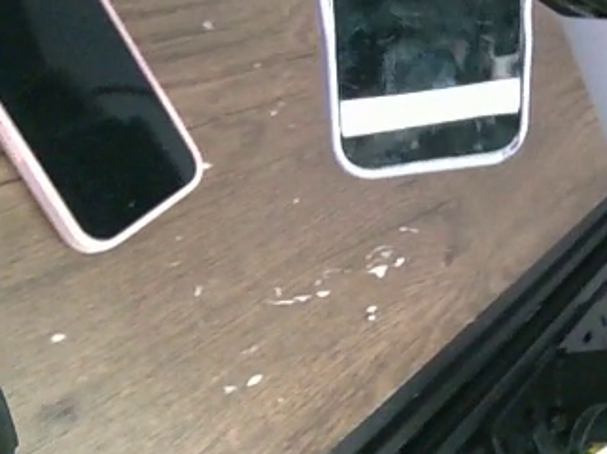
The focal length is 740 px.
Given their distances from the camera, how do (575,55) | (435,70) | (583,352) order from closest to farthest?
(435,70), (583,352), (575,55)

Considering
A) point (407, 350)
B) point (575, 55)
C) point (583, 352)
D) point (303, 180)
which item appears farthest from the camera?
point (575, 55)

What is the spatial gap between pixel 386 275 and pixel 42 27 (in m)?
0.234

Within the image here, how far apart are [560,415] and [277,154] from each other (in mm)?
269

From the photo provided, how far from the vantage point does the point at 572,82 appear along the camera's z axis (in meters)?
0.677

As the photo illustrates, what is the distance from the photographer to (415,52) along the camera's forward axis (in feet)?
0.806

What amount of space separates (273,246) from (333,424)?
9.6 cm

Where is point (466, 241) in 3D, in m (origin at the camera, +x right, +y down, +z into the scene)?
(0.111, 0.009, 0.503)

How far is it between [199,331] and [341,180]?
0.132 m

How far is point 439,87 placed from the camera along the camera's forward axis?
250 millimetres

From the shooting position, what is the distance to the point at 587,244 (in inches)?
24.97

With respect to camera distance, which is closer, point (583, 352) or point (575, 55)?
point (583, 352)

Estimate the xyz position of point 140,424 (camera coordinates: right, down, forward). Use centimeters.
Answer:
(-6.6, 8.1, 31.8)

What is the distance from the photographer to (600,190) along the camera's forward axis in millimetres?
668

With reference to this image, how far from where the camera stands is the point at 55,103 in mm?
306

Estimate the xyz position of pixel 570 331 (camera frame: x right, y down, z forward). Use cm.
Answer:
(20.0, 7.9, 55.3)

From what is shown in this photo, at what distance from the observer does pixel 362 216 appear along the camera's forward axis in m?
0.436

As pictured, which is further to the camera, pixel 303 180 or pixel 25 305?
pixel 303 180

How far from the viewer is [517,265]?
0.541 metres

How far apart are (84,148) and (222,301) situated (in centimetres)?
9.7

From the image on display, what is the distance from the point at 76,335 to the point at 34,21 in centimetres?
12.9

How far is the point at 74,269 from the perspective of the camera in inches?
12.24

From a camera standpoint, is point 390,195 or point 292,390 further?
point 390,195
